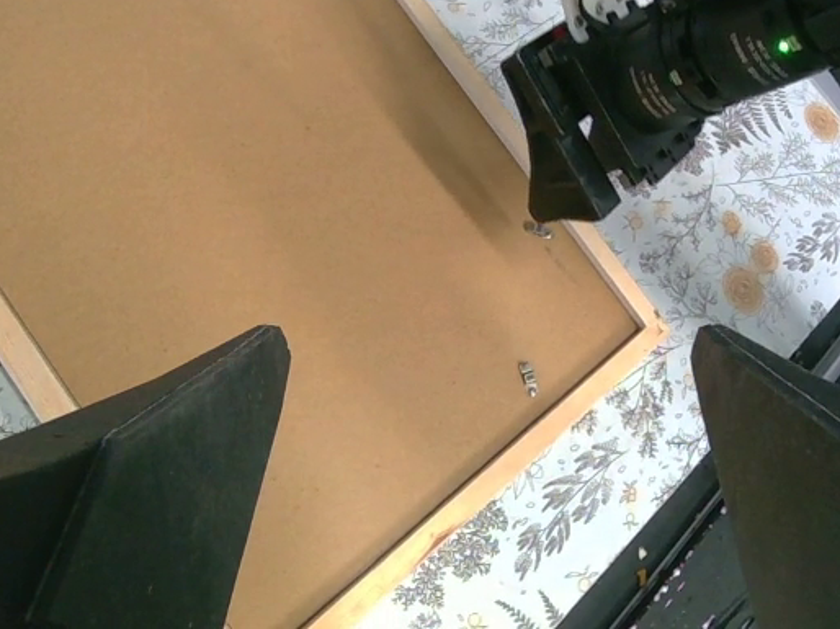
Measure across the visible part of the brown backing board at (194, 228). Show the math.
Real span: about 30.5 cm
Edge pixels: (36, 339), (437, 60)
Apparent span = sqrt((437 - 36)^2 + (339 - 60)^2) = 489 px
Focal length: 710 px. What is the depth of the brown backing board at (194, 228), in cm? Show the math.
Depth = focal length * real span / apparent span = 710 * 30.5 / 489 = 44.3 cm
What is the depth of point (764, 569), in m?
0.111
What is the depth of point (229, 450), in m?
0.115
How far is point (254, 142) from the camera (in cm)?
44.1
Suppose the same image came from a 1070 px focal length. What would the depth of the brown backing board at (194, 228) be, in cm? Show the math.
Depth = focal length * real span / apparent span = 1070 * 30.5 / 489 = 66.7 cm
